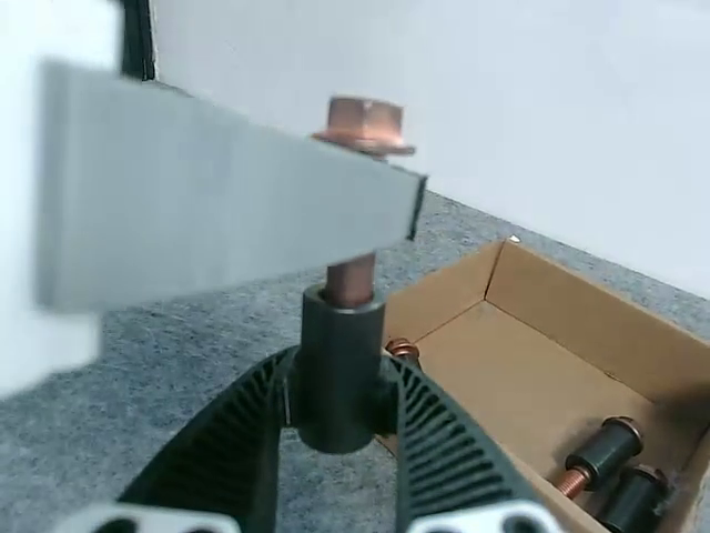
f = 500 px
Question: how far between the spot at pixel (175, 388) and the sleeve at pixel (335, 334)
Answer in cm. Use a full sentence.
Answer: As the crow flies, the spot at pixel (175, 388) to the sleeve at pixel (335, 334) is 18.6 centimeters.

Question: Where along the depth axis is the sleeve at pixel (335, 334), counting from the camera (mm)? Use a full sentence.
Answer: The range from the camera to the sleeve at pixel (335, 334) is 102 millimeters.

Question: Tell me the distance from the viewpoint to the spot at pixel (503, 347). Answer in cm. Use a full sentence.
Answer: From the viewpoint of this photo, the spot at pixel (503, 347) is 31.5 centimeters away.

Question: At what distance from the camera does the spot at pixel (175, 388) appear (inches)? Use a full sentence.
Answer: The estimated depth of the spot at pixel (175, 388) from the camera is 10.1 inches.

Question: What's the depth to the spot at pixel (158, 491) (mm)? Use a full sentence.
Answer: From the viewpoint of this photo, the spot at pixel (158, 491) is 77 millimeters away.

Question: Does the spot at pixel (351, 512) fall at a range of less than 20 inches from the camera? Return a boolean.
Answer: true

